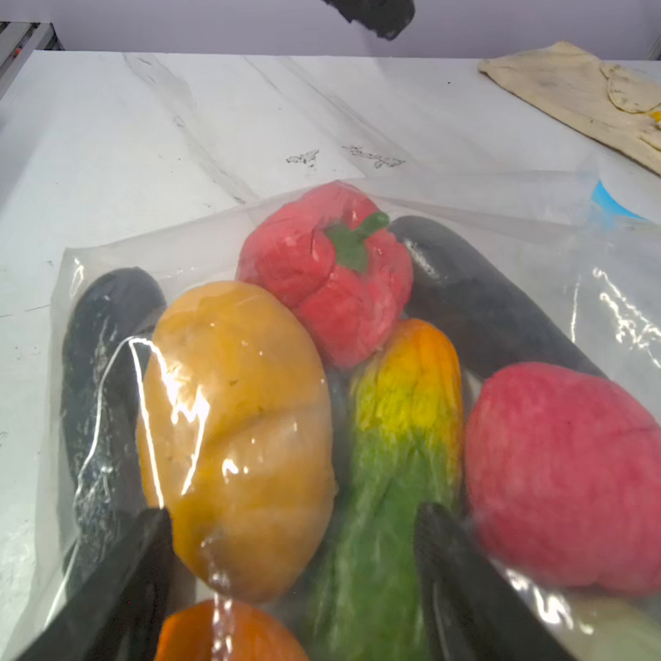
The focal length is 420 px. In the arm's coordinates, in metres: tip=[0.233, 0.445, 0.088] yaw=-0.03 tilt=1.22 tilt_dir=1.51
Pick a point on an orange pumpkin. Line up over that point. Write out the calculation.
Orange pumpkin: at (237, 431)
Where the gripper would land: (270, 590)
Offset right in the picture ≈ -0.013 m
Offset up in the picture ≈ 0.023 m
Picture right, in the arm's axes = (cos(yaw), sin(yaw)) = (cos(-0.03), sin(-0.03)) = (1.000, -0.030)
Picture up, in the arm's axes = (-sin(yaw), cos(yaw)) = (0.030, 1.000)
Move = offset right × picture right + offset up × picture up = -0.013 × (1.000, -0.030) + 0.023 × (0.030, 1.000) = (-0.012, 0.023) m
Goal = tip + move = (0.233, 0.445) + (-0.012, 0.023) = (0.221, 0.468) m
Distance to move = √((-0.012)² + 0.023²) = 0.026 m
Lined up already (within 0.02 m)? 0.026 ≥ 0.02, so no
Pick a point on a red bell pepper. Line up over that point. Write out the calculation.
Red bell pepper: at (327, 275)
Where the gripper would land: (270, 590)
Offset right in the picture ≈ 0.015 m
Offset up in the picture ≈ 0.077 m
Picture right, in the arm's axes = (cos(yaw), sin(yaw)) = (cos(-0.03), sin(-0.03)) = (1.000, -0.030)
Picture up, in the arm's axes = (-sin(yaw), cos(yaw)) = (0.030, 1.000)
Move = offset right × picture right + offset up × picture up = 0.015 × (1.000, -0.030) + 0.077 × (0.030, 1.000) = (0.017, 0.077) m
Goal = tip + move = (0.233, 0.445) + (0.017, 0.077) = (0.250, 0.522) m
Distance to move = √(0.017² + 0.077²) = 0.079 m
Lined up already (within 0.02 m)? 0.079 ≥ 0.02, so no
